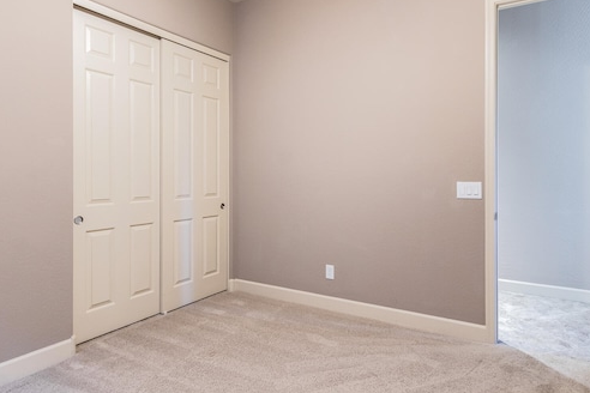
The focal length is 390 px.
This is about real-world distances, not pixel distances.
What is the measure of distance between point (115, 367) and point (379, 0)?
319 centimetres

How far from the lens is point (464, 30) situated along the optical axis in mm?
2646

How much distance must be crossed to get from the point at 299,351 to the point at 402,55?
90.2 inches

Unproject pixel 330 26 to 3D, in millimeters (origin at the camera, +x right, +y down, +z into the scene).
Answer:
(311, -1474, 3284)

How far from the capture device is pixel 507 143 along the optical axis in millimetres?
3775

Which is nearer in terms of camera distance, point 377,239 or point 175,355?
point 175,355

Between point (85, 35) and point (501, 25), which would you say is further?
point (501, 25)

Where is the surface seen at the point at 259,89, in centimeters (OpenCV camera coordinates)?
(-34, -106, 378)

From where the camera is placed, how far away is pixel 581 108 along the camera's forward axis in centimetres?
340

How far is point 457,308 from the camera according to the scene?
2.78 metres

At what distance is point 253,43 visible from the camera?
379 centimetres

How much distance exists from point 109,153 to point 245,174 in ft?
4.34

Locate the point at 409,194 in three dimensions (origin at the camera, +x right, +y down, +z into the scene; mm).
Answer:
(893, -17, 2953)

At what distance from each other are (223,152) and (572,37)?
351cm

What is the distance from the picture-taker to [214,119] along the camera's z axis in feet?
12.4

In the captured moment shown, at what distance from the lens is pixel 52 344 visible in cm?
255

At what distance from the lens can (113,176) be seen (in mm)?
2951

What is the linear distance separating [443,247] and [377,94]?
51.3 inches

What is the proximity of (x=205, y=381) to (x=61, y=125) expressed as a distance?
1.81 meters

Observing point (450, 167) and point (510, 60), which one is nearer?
point (450, 167)

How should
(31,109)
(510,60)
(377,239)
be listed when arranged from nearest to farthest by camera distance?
(31,109)
(377,239)
(510,60)

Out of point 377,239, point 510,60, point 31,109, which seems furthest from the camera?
point 510,60

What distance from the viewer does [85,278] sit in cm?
281
